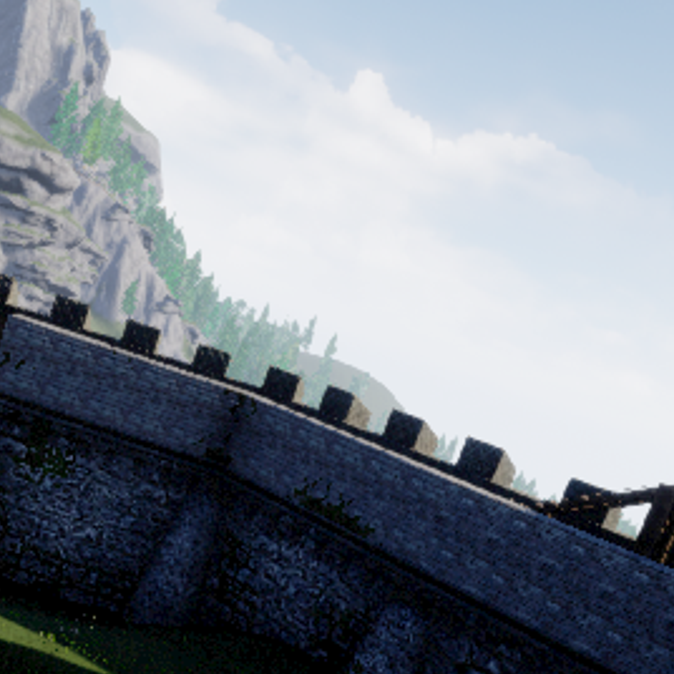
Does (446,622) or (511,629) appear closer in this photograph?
(511,629)

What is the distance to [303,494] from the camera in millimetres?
24255

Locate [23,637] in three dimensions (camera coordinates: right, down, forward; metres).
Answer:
(-7.71, 7.41, 18.11)

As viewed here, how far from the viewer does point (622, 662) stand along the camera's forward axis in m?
18.2

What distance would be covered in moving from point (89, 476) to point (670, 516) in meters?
17.7

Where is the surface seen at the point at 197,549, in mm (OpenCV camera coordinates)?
(-4711, 7190, 25787)

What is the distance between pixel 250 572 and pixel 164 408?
6.11 metres

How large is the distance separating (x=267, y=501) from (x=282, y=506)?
0.59 meters

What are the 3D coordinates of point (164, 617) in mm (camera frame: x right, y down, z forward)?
(-5714, 9327, 25001)

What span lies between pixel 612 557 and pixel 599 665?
8.19ft

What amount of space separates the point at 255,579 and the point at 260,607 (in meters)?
0.91

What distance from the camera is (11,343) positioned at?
25626 millimetres

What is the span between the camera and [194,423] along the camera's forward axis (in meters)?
26.4

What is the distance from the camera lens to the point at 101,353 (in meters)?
26.0

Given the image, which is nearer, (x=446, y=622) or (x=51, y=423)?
(x=446, y=622)

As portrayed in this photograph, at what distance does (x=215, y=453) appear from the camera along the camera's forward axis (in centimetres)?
2649

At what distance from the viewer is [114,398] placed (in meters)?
26.1

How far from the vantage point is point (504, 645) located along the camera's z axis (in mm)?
20245

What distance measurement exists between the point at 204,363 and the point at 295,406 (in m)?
3.88

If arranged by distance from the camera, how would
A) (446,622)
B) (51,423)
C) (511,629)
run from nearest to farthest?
(511,629), (446,622), (51,423)

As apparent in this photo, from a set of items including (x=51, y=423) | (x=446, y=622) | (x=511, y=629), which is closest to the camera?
(x=511, y=629)

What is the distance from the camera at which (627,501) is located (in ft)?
70.4
